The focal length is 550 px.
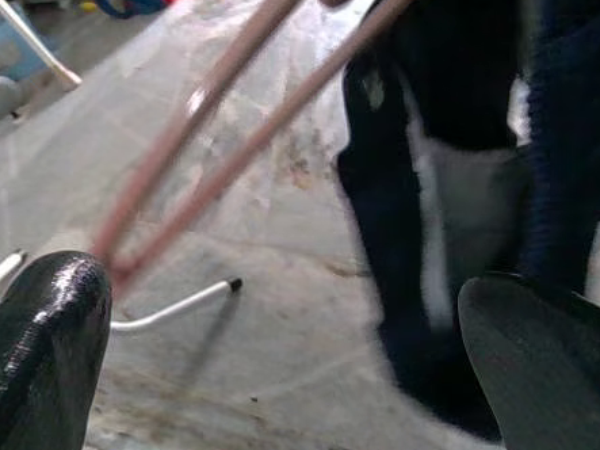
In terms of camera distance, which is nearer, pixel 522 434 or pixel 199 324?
pixel 522 434

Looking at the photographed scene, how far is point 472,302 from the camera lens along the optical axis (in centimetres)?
9.9

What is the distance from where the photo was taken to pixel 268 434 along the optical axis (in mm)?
813

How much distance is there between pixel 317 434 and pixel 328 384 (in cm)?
8.0

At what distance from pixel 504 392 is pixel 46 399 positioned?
0.222 ft

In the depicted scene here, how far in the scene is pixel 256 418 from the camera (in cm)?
83.5

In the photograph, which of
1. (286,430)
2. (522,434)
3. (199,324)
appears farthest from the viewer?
(199,324)

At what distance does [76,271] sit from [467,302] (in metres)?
0.068

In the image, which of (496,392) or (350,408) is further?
(350,408)

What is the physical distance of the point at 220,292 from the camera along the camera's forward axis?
0.965 metres

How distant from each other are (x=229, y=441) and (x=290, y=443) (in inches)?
3.78

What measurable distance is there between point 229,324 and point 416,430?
358 mm

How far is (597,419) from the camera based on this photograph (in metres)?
0.067

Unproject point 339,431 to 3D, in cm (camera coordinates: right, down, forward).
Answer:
(5.7, 30.3, 79.6)

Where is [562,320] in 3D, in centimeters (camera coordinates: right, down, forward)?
(3.6, 1.3, 7.7)

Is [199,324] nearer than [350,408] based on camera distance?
No

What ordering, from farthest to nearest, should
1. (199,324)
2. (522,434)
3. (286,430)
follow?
(199,324) → (286,430) → (522,434)

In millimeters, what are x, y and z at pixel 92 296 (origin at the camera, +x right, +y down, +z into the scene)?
(-33, 11, 84)

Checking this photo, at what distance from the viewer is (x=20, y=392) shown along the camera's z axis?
5.9 cm

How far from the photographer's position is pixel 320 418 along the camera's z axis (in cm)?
81.6

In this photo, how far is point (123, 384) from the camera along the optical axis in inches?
36.32

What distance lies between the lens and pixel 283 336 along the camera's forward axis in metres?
0.918

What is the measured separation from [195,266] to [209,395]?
0.279 metres
